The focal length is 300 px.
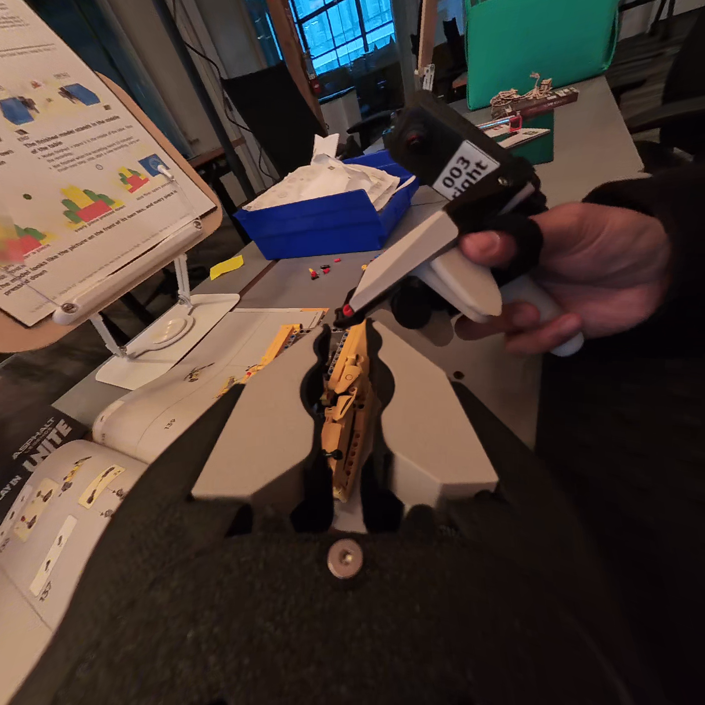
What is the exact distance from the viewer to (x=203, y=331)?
47.3 centimetres

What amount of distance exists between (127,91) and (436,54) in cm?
314.4

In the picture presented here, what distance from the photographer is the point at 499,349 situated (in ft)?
0.91

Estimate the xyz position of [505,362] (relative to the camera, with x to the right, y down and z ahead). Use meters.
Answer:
(0.138, 0.009, 0.266)

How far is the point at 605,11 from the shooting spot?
2.657 ft

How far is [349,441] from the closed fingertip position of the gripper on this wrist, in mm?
132

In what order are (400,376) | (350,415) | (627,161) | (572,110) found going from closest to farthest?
(400,376)
(350,415)
(627,161)
(572,110)

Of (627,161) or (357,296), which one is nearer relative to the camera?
(357,296)

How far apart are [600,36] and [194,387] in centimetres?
139.0

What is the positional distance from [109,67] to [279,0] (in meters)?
1.92

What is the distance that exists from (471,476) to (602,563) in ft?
0.46

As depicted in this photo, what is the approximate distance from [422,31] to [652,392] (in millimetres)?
1419

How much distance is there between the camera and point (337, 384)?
0.24 m

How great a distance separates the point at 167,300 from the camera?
240.3cm

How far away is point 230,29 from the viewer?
407.8cm

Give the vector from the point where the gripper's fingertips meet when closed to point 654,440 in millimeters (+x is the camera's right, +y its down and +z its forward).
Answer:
(172, 64, 15)

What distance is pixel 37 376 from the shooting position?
2.24m

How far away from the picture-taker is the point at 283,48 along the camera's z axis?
3351mm

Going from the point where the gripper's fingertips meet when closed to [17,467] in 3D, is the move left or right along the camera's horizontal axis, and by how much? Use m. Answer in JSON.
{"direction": "left", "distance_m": 0.358}

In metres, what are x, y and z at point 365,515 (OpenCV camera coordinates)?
(0.009, 0.115, 0.209)

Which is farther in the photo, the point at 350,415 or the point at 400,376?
the point at 350,415

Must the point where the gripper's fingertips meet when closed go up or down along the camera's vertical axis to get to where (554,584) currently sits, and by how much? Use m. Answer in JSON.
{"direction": "down", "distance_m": 0.054}

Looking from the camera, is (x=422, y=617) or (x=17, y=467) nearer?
(x=422, y=617)

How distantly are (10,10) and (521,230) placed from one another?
611 mm

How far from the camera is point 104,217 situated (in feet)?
1.18

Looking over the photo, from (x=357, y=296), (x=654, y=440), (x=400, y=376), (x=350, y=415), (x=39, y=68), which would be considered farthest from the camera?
(x=39, y=68)

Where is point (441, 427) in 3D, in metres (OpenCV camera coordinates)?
(0.024, 0.020, 0.079)
